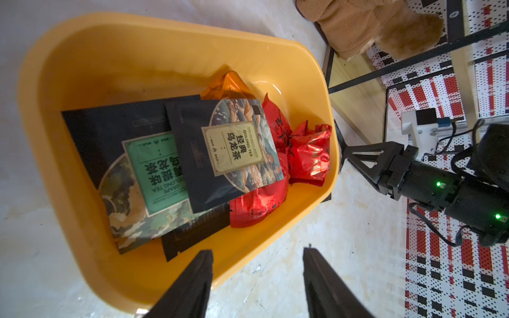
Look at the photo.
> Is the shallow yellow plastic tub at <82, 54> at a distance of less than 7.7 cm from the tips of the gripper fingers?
No.
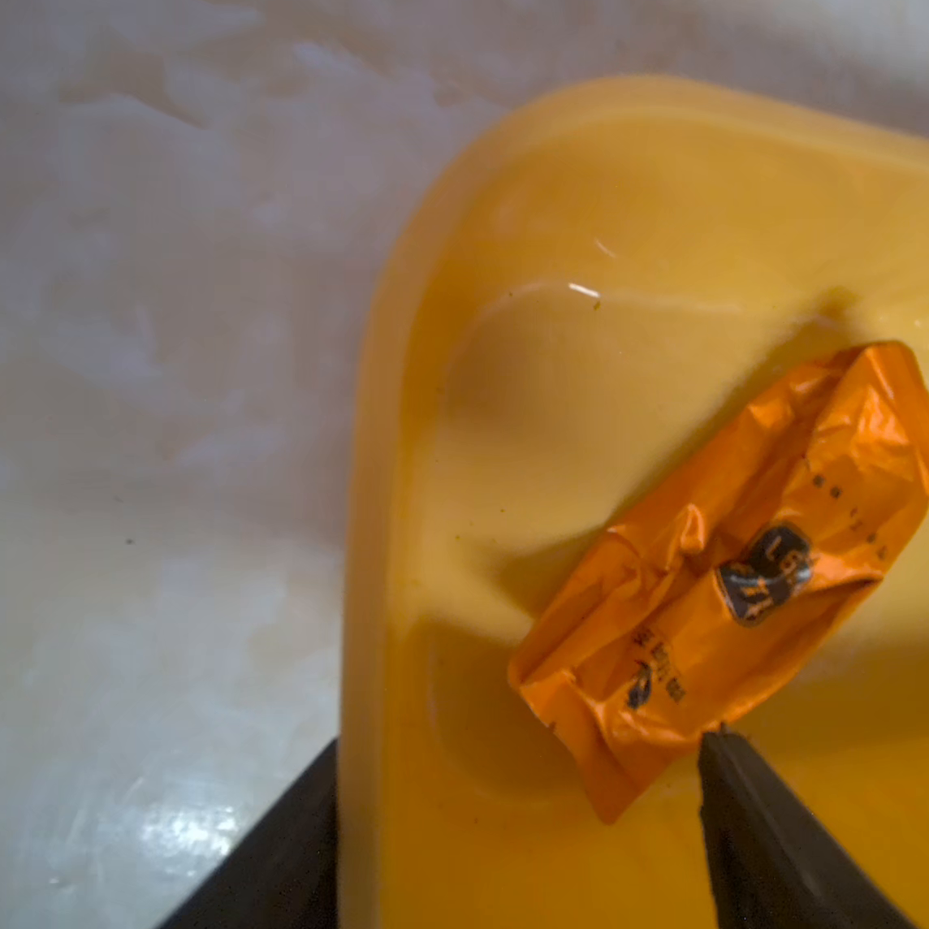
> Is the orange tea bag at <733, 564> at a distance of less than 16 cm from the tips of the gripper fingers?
Yes.
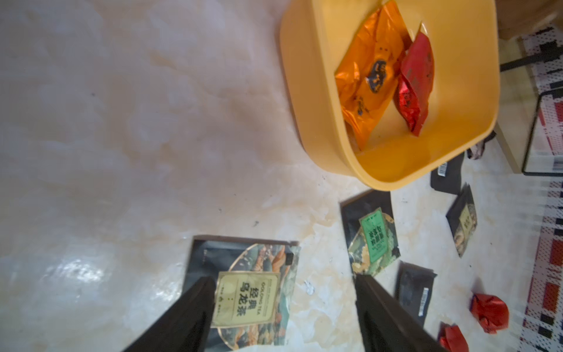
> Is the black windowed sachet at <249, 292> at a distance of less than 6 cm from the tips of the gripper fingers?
No.
